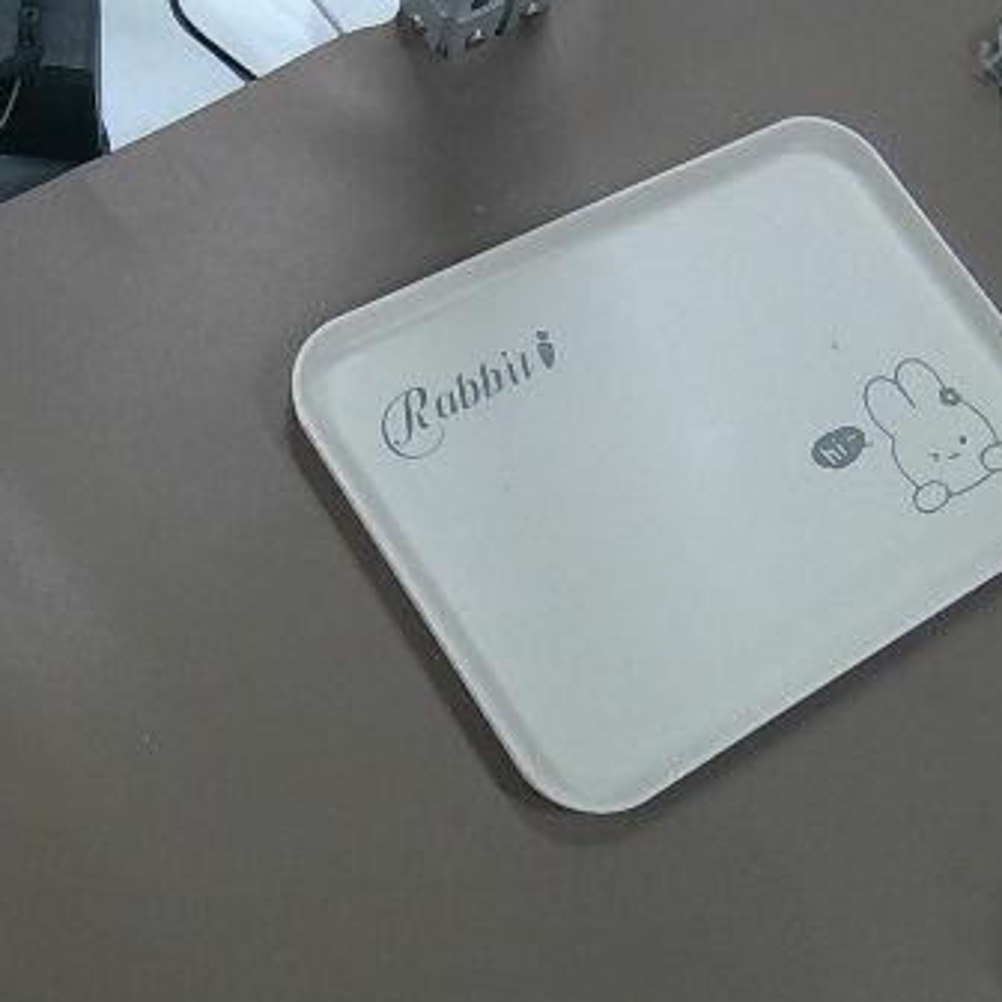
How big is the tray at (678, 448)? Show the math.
Physical size ≈ 22.2 cm
Edge pixels: (558, 221), (846, 667)
Apparent size = √((846 - 558)² + (667 - 221)²) = 531 px
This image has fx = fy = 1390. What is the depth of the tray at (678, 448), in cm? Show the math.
Depth = focal length · physical size / apparent size = 1390 · 22.2 / 531 = 58.1 cm
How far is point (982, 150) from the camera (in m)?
0.662
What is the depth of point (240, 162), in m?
0.570
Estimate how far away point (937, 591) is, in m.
0.570
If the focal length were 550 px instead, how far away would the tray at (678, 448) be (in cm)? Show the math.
Depth = focal length · physical size / apparent size = 550 · 22.2 / 531 = 23.0 cm
